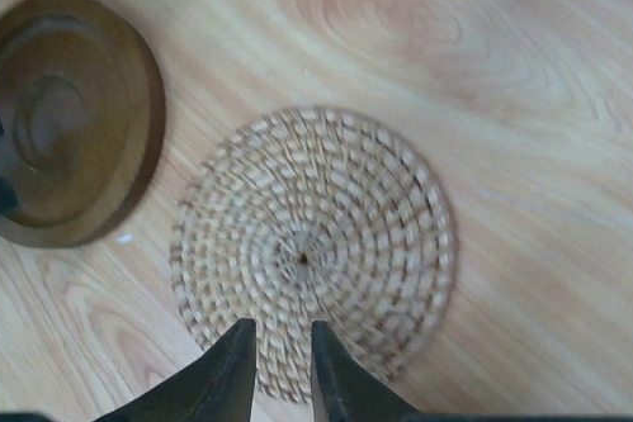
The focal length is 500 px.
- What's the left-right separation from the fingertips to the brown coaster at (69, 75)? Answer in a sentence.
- Lining my fingers up with the brown coaster at (69, 75) takes a sideways move of 9.3 centimeters to the left.
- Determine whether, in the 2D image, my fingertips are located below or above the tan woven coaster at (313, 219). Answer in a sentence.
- The fingertips appear below the tan woven coaster at (313, 219) in the 2D image.
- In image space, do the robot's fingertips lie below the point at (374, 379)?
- No.
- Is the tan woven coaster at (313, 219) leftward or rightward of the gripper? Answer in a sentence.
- The tan woven coaster at (313, 219) lies to the gripper's right.
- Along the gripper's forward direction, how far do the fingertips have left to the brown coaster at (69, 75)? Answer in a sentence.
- The axial distance from the jaws to the brown coaster at (69, 75) is 11.6 centimeters.
